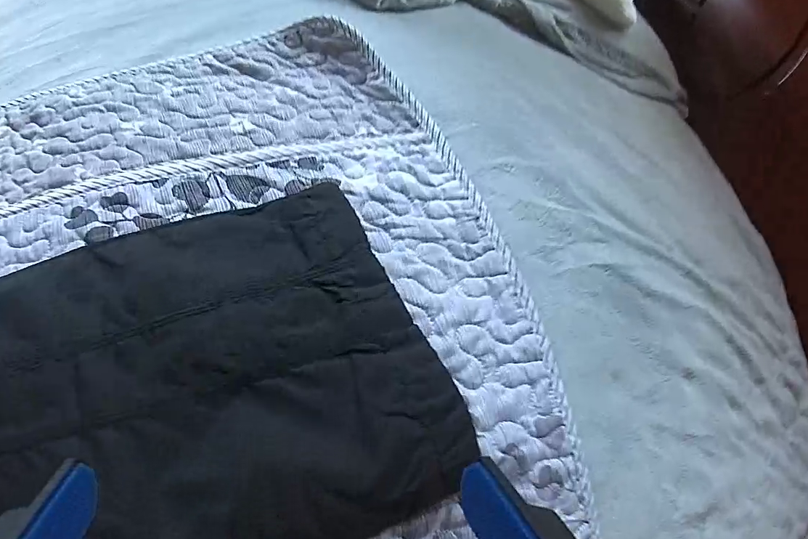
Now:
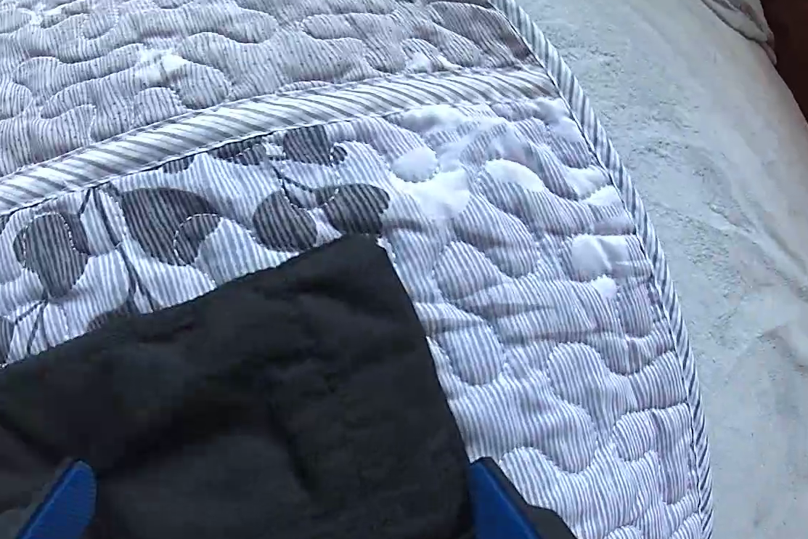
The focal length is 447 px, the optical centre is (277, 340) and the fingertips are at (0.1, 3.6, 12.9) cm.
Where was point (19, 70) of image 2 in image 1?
[162, 116]
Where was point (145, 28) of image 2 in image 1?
[232, 107]
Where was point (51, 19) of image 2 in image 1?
[177, 93]
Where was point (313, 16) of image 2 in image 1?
[313, 109]
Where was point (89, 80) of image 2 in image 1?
[206, 128]
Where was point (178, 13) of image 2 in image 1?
[248, 102]
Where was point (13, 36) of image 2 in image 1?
[155, 97]
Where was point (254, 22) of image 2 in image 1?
[285, 110]
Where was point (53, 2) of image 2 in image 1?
[176, 83]
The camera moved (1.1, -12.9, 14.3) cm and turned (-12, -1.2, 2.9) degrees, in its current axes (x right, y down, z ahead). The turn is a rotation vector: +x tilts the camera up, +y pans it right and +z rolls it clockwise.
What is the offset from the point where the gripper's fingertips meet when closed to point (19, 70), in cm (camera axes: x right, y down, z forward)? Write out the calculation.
Match in image 1: (162, 116)
Lens distortion: too large to triangulate
Depth ≈ 14.0 cm
Right of the camera ≈ -11.0 cm
Down from the camera ≈ -11.5 cm
From the fingertips = (right, down, depth) − fingertips = (-11.0, -11.5, 14.0) − (0.1, 3.6, 12.9) = (-11.1, -15.1, 1.1) cm
If I closed now, would that point be between the fingertips? no
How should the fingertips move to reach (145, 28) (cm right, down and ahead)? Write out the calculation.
Match in image 1: (232, 107)
Lens distortion: too large to triangulate
Depth ≈ 13.8 cm
Right of the camera ≈ -5.2 cm
Down from the camera ≈ -12.2 cm
From the fingertips = (right, down, depth) − fingertips = (-5.2, -12.2, 13.8) − (0.1, 3.6, 12.9) = (-5.3, -15.8, 0.9) cm
If I closed now, would that point be between the fingertips? no
